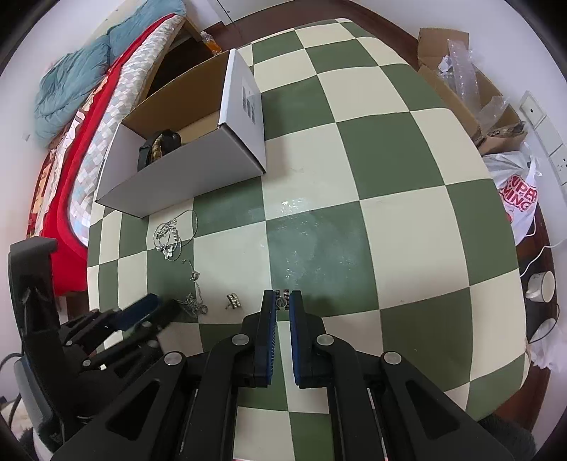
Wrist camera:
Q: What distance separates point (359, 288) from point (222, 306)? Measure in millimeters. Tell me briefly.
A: The real-world distance between point (359, 288) and point (222, 306) is approximately 106 mm.
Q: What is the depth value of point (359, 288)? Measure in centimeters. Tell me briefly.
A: Seen from the camera, point (359, 288) lies at a depth of 13.8 cm.
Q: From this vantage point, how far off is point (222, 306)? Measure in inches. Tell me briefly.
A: The camera sees point (222, 306) at a depth of 6.6 in.
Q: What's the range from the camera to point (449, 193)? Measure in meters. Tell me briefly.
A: The camera is separated from point (449, 193) by 0.126 m.
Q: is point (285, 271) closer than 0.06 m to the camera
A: nope
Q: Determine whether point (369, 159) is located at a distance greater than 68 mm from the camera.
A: yep
